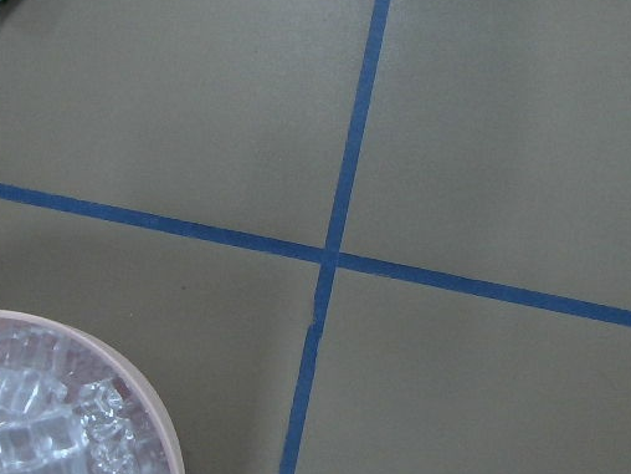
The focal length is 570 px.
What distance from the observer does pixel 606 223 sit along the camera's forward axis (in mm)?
375

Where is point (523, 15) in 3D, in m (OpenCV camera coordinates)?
(0.140, -0.149, 0.385)

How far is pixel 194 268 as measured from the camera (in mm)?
376

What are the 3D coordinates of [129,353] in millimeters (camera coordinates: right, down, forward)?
(-121, 76, 373)

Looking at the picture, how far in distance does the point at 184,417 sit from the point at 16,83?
0.825 feet

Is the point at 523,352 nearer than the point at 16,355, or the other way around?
the point at 16,355

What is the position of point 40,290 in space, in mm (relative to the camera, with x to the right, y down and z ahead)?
(-181, 35, 376)

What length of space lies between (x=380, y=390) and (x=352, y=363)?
24 millimetres

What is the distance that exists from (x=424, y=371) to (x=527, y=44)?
0.226 m

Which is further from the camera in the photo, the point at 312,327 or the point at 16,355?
the point at 312,327

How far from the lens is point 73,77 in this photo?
1.263 feet

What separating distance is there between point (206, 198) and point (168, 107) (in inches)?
2.66

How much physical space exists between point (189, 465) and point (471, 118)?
0.289m

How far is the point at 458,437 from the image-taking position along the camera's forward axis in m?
0.368

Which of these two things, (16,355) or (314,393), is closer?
(16,355)

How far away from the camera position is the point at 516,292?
37.3cm

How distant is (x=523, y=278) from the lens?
1.227 ft

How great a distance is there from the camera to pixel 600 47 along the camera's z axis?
0.383 meters

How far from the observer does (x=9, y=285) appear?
0.376 metres

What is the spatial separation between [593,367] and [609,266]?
6.5 cm

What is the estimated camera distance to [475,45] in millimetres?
384
